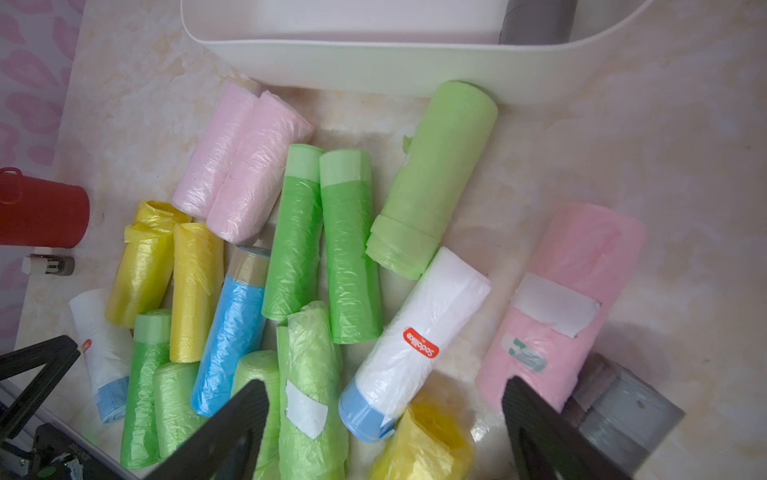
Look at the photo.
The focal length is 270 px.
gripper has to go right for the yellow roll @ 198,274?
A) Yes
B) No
B
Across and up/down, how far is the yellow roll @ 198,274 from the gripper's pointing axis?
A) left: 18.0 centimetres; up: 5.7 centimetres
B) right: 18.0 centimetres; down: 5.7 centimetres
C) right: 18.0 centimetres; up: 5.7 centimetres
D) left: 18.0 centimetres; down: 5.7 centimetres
D
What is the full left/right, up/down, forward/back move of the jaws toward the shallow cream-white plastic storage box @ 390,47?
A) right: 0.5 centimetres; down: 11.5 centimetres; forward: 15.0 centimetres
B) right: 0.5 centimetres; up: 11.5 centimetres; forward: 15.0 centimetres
B
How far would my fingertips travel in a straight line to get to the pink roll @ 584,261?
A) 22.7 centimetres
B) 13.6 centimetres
B
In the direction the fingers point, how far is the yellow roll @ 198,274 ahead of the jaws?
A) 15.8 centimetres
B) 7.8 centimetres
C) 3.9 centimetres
A
